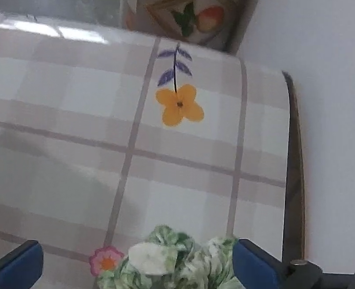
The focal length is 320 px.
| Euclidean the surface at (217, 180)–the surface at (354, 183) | 8.5 cm |
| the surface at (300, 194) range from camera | 21.6 cm |
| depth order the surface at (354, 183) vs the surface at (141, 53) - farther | the surface at (141, 53) |
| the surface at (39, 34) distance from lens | 24.6 cm |
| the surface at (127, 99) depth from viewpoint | 22.3 cm |
